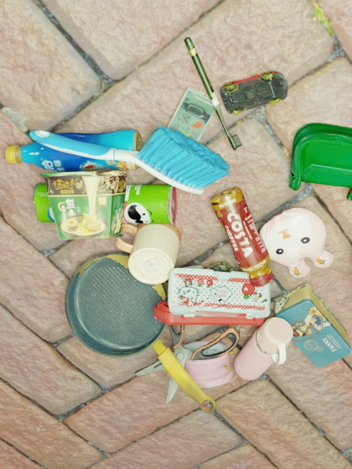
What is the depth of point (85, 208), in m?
0.89
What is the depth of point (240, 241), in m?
1.01
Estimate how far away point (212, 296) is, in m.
1.02
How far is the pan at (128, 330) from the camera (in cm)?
110.2
